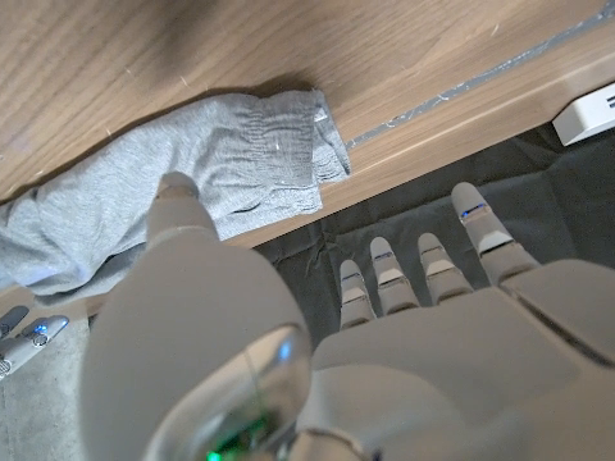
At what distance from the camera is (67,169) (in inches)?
8.61

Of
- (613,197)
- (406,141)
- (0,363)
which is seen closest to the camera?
(0,363)

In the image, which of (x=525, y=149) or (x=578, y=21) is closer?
(x=578, y=21)

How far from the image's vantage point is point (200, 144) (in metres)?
0.197

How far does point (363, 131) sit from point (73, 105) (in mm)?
232

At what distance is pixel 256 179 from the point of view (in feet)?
0.717

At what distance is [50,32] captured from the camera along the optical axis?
0.434 ft

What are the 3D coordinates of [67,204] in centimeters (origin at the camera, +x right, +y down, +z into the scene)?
(-17.4, -1.7, 21.6)

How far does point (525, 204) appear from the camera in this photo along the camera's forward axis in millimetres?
465

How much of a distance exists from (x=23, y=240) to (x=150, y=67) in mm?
176

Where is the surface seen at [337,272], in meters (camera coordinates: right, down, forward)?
(0.063, 0.079, 0.575)

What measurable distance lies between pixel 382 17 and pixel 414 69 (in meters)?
0.069

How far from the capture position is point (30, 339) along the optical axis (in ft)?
0.921

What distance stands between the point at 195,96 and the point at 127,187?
8.8 cm

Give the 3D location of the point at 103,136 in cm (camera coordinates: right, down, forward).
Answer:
(-13.6, -5.7, 19.9)

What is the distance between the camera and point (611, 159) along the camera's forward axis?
0.428 metres

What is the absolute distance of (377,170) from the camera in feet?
1.417

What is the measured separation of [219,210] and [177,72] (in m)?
0.113

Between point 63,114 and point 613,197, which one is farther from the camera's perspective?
point 613,197

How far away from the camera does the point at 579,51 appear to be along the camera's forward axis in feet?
0.916

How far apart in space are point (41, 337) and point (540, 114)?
2.214 ft

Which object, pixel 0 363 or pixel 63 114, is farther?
pixel 0 363

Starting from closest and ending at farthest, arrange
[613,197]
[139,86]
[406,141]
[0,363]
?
[139,86]
[0,363]
[406,141]
[613,197]
